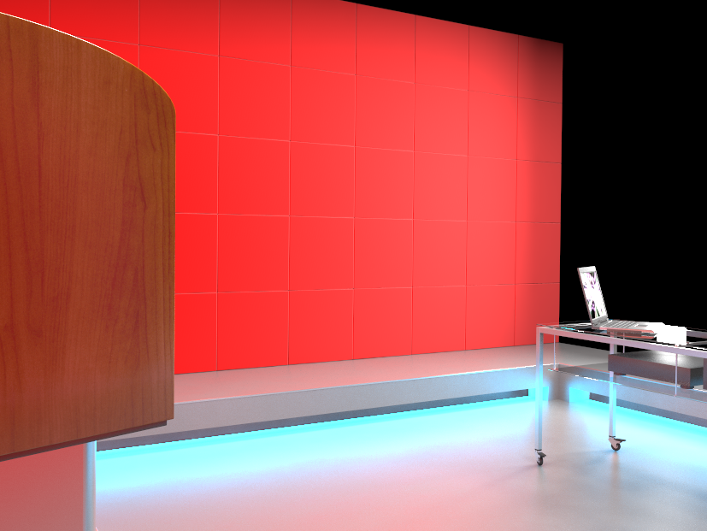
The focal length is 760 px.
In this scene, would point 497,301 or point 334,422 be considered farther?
point 497,301

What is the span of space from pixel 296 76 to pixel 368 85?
1.84 ft

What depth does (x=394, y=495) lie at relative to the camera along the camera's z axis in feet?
10.7

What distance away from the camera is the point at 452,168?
574cm

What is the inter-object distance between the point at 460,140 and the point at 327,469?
3016 mm

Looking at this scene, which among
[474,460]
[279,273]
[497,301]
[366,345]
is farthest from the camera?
[497,301]

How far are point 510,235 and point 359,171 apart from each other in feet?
4.84

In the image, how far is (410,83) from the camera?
552cm

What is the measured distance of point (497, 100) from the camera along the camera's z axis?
593 cm

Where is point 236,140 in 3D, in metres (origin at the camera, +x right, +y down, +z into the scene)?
(-0.75, -0.80, 4.87)

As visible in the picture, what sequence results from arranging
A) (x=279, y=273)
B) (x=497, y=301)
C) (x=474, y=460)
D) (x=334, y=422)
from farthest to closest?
(x=497, y=301) > (x=279, y=273) > (x=334, y=422) > (x=474, y=460)

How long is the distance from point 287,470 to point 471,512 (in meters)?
0.95

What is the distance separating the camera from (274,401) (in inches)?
165

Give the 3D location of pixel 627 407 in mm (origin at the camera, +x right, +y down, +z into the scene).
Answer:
(1812, 936, 4998)

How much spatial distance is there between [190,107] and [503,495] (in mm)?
2950

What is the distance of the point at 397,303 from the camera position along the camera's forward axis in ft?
18.1

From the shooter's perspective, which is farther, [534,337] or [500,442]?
[534,337]

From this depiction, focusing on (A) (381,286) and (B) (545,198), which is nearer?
(A) (381,286)

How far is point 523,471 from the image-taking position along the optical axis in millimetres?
3615

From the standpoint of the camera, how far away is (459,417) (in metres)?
4.71

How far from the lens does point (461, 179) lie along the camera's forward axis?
5.78m

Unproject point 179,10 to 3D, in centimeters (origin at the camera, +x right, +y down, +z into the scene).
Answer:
(-107, -157, 465)

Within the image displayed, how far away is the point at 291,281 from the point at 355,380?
2.96 ft
